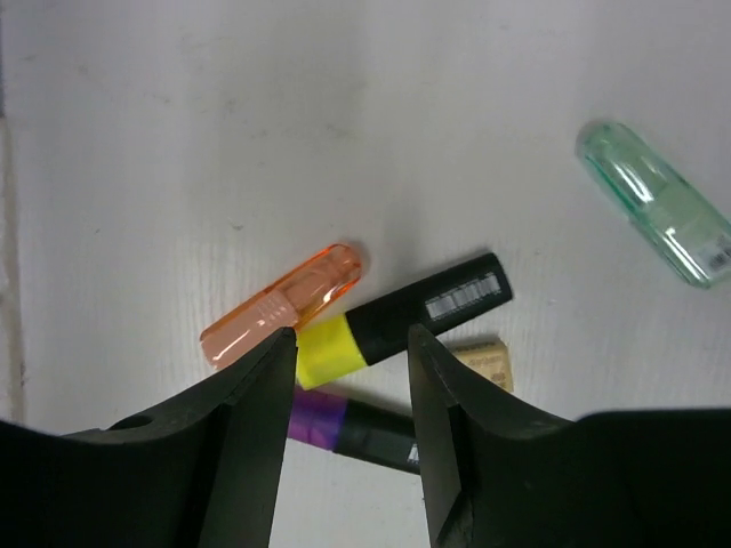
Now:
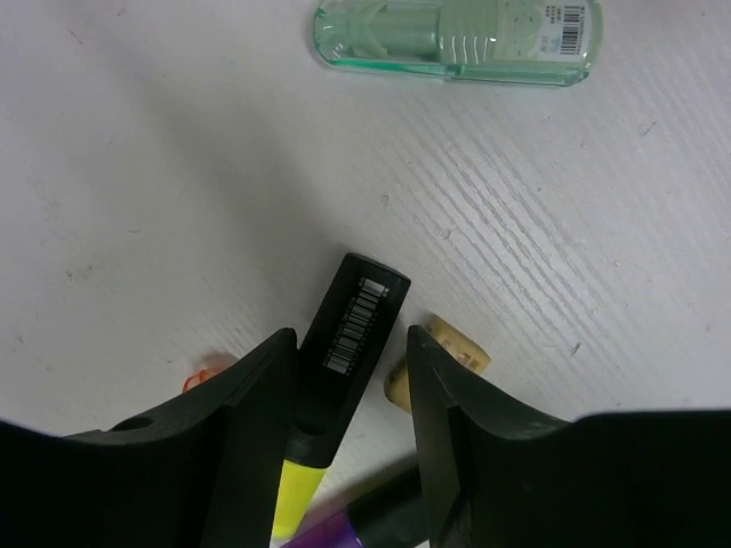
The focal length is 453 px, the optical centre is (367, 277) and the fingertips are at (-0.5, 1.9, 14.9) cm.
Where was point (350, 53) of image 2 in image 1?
[599, 161]
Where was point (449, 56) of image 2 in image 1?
[648, 212]
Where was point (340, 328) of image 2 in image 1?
[453, 289]
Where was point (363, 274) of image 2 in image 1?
[493, 270]
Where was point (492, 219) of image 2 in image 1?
[580, 317]
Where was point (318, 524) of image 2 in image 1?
[323, 393]
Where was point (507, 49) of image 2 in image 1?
[681, 237]
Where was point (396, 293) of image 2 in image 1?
[501, 298]
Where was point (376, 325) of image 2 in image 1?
[475, 306]
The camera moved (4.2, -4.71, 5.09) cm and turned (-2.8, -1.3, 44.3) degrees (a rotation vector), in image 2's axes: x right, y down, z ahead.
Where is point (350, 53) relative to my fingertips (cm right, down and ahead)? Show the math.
In image 1: (599, 161)
Lens distortion: small
Without the rotation = (599, 161) rotated by (2.8, 1.3, -44.3) degrees = (456, 0)
Disparity in x = 456 − 350 = 106 px
Pixels from centre = 456 − 367 = 89 px
Depth = (focal length × move right − pixels from centre × move ahead) / disparity = (453 × 4.2 − 89 × 5.09) / 106 = (1902.6 − 453.01) / 106 = 1449.59 / 106 = 13.7 cm
Right of the camera = (x − centre x) × depth / focal length = (350 − 367) × 13.7 / 453 = -0.5 cm
Down from the camera = (y − centre y) × depth / focal length = (53 − 277) × 13.7 / 453 = -6.8 cm
Offset = (right, down, depth) − fingertips = (-0.5, -6.8, 13.7) − (-0.5, 1.9, 14.9) = (0.0, -8.7, -1.2) cm
Would closing now pinch that exact spot? no
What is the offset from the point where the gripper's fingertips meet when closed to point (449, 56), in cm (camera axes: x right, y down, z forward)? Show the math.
In image 1: (648, 212)
Lens distortion: small
Without the rotation = (648, 212) rotated by (2.8, 1.3, -44.3) degrees = (529, 2)
Disparity in x = 529 − 449 = 80 px
Pixels from centre = 529 − 367 = 162 px
Depth = (focal length × move right − pixels from centre × move ahead) / disparity = (453 × 4.2 − 162 × 5.09) / 80 = (1902.6 − 824.58) / 80 = 1078.02 / 80 = 13.5 cm
Right of the camera = (x − centre x) × depth / focal length = (449 − 367) × 13.5 / 453 = 2.4 cm
Down from the camera = (y − centre y) × depth / focal length = (56 − 277) × 13.5 / 453 = -6.6 cm
Offset = (right, down, depth) − fingertips = (2.4, -6.6, 13.5) − (-0.5, 1.9, 14.9) = (2.9, -8.5, -1.4) cm
Would closing now pinch that exact spot? no
